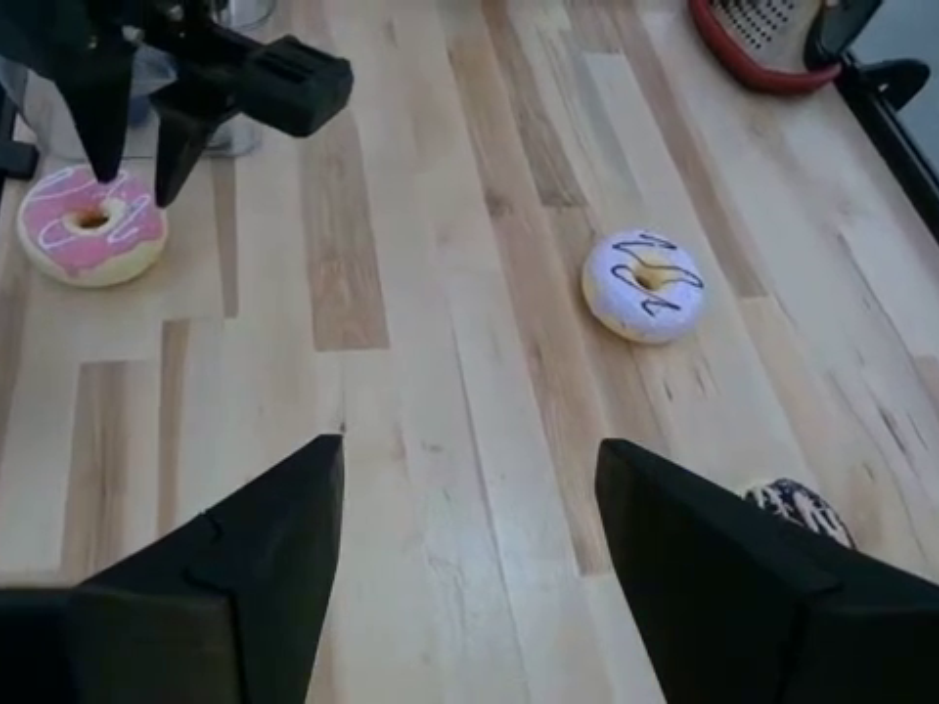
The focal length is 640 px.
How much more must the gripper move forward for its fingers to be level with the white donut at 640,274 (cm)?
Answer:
Around 33 centimeters forward.
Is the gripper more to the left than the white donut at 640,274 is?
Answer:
yes
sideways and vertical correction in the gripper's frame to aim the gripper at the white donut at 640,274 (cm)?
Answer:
Move the gripper 14 centimeters right and 4 centimeters down.
